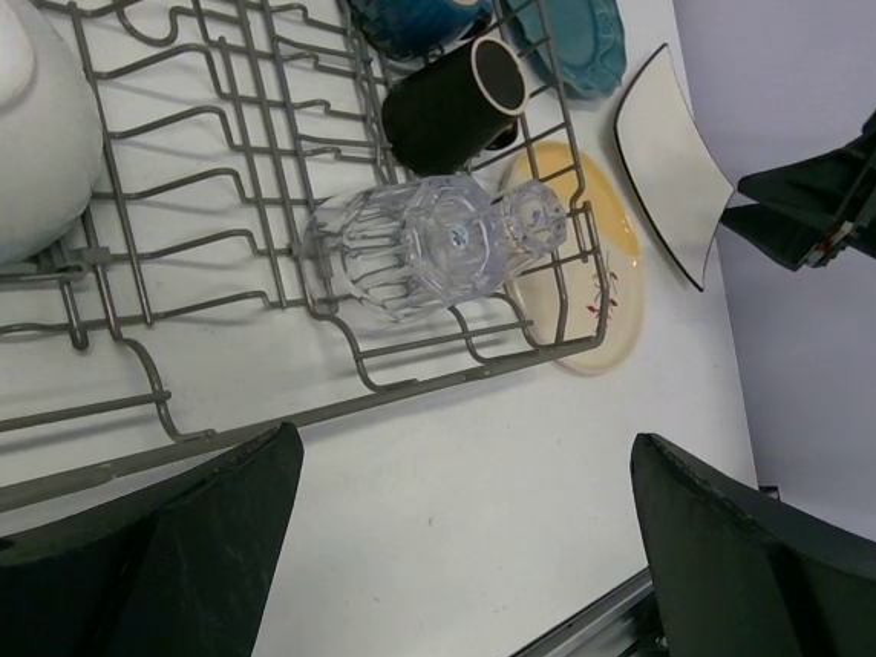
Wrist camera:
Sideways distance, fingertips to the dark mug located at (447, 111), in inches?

Left 0.9 in

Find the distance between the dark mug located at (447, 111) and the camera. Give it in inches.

14.2 in

